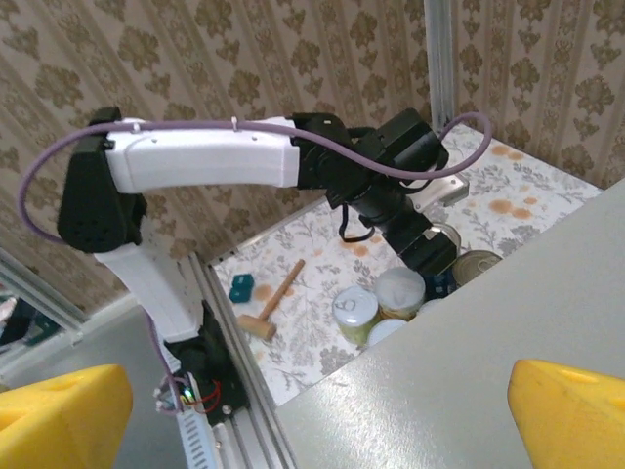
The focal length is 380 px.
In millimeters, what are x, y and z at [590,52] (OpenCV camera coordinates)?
(451, -298, 618)

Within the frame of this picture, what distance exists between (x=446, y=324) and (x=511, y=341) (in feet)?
0.121

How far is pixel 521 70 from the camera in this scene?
0.749 metres

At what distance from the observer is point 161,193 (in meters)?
0.789

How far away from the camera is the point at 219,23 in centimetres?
66.4

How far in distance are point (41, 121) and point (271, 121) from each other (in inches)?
18.45

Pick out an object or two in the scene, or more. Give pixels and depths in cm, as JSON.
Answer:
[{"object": "small wooden mallet", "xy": [273, 303], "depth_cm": 72.5}, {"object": "teal block", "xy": [241, 286], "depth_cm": 75.6}]

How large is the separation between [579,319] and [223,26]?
2.267 ft

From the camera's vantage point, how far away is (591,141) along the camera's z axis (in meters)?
0.695

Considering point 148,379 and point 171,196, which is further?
point 171,196

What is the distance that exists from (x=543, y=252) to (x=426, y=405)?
5.18 inches

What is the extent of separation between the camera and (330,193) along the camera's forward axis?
42.1cm

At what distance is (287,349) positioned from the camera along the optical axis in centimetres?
66.0

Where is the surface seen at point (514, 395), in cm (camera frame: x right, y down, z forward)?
(4.8, 3.9, 9.2)

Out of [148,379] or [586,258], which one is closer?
[586,258]

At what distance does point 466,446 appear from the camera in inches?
7.52

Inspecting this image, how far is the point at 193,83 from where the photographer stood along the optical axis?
0.700 meters

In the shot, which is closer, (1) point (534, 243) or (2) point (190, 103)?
(1) point (534, 243)
